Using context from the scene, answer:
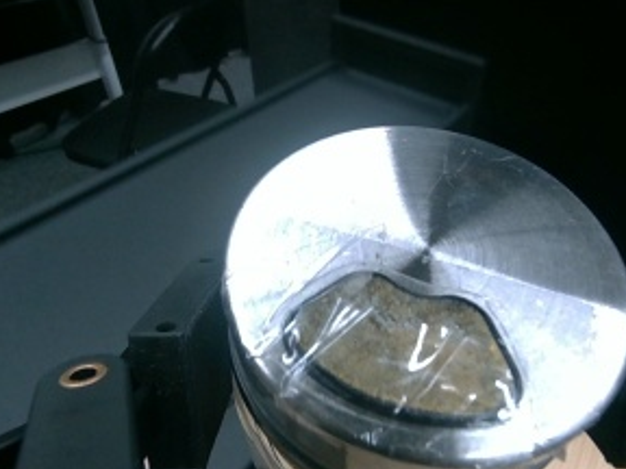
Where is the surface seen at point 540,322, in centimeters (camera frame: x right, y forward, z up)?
(3.4, 6.8, -1.3)

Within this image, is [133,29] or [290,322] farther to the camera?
[133,29]

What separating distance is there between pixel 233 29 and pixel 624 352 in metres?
1.381

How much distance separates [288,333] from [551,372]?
3.7cm

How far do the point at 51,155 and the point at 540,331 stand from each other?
2.241 metres

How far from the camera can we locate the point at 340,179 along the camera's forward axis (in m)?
0.087

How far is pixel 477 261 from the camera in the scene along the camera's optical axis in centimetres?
7.6

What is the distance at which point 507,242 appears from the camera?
0.078 m

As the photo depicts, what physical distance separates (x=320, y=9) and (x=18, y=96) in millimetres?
1185

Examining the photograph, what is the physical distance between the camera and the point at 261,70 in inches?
58.94

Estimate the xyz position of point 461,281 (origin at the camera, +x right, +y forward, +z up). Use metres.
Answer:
(0.024, 0.074, -0.007)

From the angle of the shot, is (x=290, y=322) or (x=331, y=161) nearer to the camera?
(x=290, y=322)

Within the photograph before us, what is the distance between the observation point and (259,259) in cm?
7.5

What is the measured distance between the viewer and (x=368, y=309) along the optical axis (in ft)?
0.230

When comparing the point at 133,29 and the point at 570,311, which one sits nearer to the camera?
the point at 570,311

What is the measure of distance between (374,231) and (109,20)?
8.050 feet

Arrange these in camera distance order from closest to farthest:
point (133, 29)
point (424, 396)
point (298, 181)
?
point (424, 396)
point (298, 181)
point (133, 29)

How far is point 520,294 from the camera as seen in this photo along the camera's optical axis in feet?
0.235

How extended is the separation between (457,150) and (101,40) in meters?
2.145

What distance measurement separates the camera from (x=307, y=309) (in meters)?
0.070

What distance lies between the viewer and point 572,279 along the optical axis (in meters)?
0.073

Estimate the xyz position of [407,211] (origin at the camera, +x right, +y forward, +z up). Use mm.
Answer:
(17, 82, 4)

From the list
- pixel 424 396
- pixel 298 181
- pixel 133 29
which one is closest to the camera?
pixel 424 396
